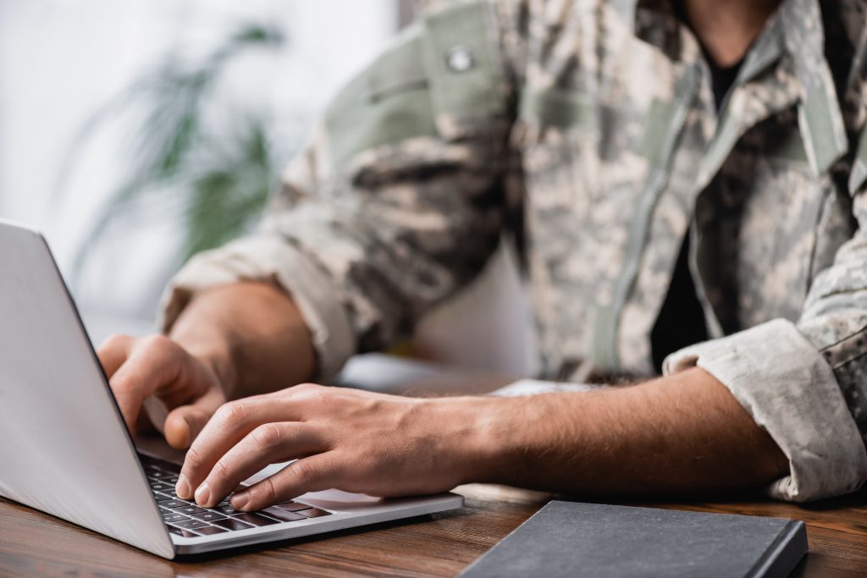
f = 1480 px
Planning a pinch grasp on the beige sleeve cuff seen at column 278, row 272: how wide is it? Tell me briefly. That'd be about 13.1 cm.
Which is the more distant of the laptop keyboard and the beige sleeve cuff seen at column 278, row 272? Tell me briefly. The beige sleeve cuff.
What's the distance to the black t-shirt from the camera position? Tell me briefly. 117.7 cm.
